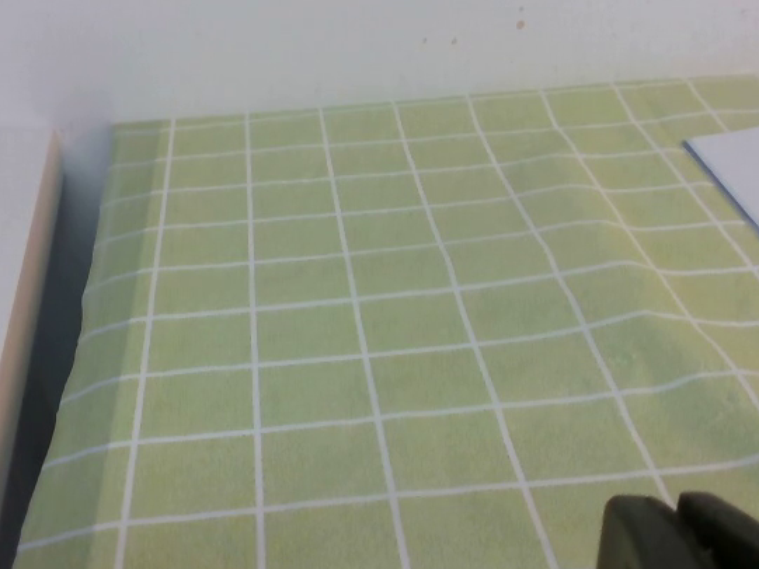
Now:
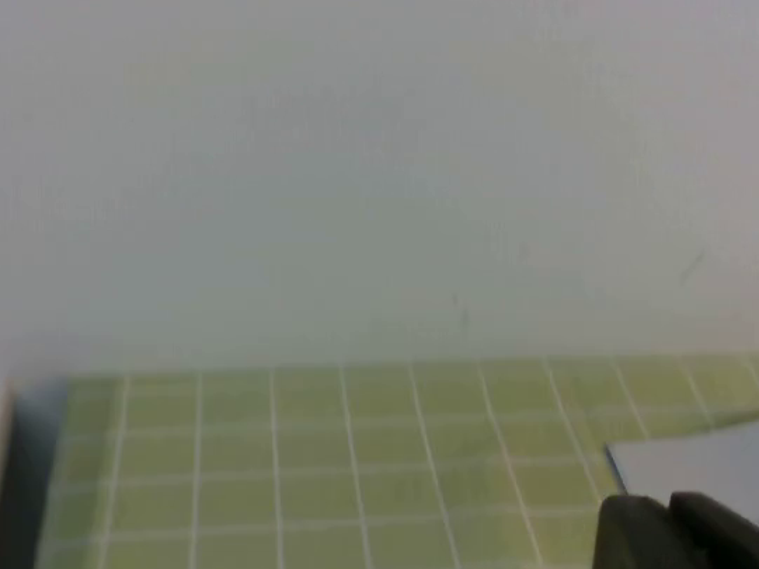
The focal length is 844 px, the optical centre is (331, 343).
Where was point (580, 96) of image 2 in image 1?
out of view
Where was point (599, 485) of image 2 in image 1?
[681, 169]
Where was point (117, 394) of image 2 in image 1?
[163, 133]
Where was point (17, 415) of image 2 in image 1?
[64, 171]
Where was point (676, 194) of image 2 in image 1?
out of view
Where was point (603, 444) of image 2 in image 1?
[681, 141]
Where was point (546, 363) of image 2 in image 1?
[613, 87]
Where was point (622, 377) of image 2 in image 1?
[695, 92]
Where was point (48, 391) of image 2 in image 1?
[93, 144]
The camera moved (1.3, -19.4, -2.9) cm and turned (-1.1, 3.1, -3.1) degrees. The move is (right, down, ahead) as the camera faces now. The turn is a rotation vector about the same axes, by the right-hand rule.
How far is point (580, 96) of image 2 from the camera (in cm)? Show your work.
Match in image 1: out of view, so can't triangulate
Depth ≈ 47.6 cm
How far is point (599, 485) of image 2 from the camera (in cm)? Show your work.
Match in image 1: (681, 169)
Lens distortion: small
Without the rotation = (681, 169) rotated by (1.1, -3.1, 3.1) degrees = (639, 174)
Disparity in y = 174 − 485 = -311 px
Pixels from centre = 174 − 343 = -169 px
Depth = (focal length × move down − pixels from centre × move ahead) ÷ disparity = (844 × (-19.4) − (-169) × (-2.9)) ÷ (-311) = (-16373.6 − 490.1) ÷ (-311) = -16863.7 ÷ (-311) = 54.2 cm
